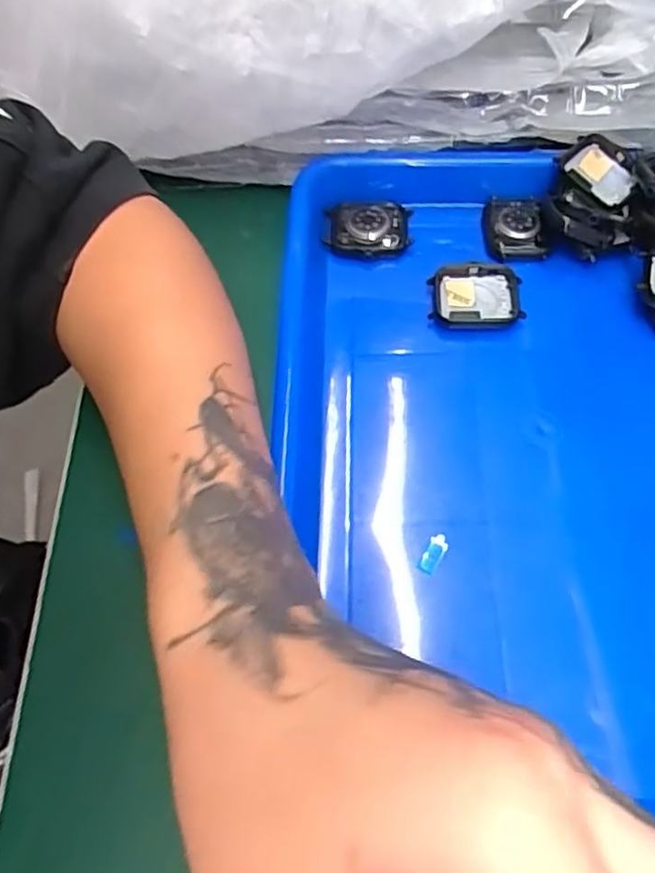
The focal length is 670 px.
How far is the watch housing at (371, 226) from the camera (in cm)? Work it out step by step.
Edge pixels: (326, 230), (408, 230)
Actual size: about 4.7 cm
Apparent size = 408 - 326 = 82 px
Depth = focal length * actual size / apparent size = 670 * 4.7 / 82 = 38.4 cm
